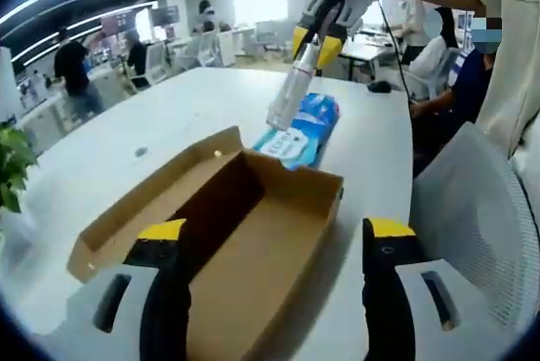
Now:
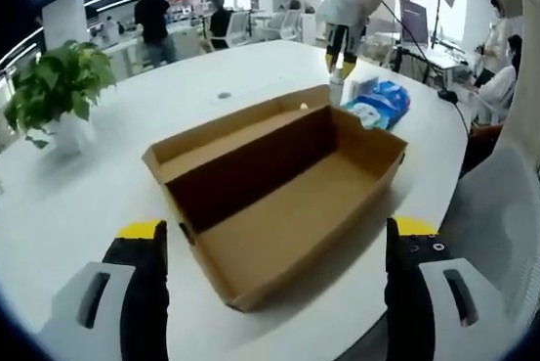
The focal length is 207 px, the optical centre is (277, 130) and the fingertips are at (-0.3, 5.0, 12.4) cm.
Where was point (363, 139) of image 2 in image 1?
[291, 181]
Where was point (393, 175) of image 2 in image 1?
[336, 211]
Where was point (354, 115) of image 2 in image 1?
[272, 157]
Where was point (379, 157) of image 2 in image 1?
[316, 197]
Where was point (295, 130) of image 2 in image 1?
[212, 187]
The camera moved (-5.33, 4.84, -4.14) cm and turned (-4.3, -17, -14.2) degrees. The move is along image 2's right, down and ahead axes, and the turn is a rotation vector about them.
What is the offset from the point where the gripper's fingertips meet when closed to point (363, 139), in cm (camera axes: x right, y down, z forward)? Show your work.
Same point in image 1: (291, 181)
Lens distortion: small
Corrected for the turn = (291, 181) rotated by (4.3, 17, 14.2) degrees = (342, 177)
Shift in y = 177 - 139 = 38 px
Pixels from centre = 177 - 130 = 47 px
Depth = (focal length × move down - pixels from centre × move ahead) / shift = (207 × 4.84 - 47 × (-4.14)) / 38 = (1001.88 - (-194.58)) / 38 = 1196.46 / 38 = 31.5 cm
Right of the camera ≈ 14.1 cm
Down from the camera ≈ 1.5 cm
From the fingertips = (right, down, depth) - fingertips = (14.1, 1.5, 31.5) - (-0.3, 5.0, 12.4) = (14.4, -3.5, 19.1) cm
Between the fingers? no
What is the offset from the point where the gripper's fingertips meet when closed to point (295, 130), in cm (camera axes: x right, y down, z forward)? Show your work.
Same point in image 1: (212, 187)
Lens distortion: too large to triangulate
Estimated depth ≈ 31.4 cm
Right of the camera = (x - centre x) × depth / focal length = (295 - 277) × 31.4 / 207 = 2.7 cm
Down from the camera = (y - centre y) × depth / focal length = (130 - 130) × 31.4 / 207 = 0.0 cm
From the fingertips = (right, down, depth) - fingertips = (2.7, 0.0, 31.4) - (-0.3, 5.0, 12.4) = (3.0, -5.0, 19.0) cm
Between the fingers? no
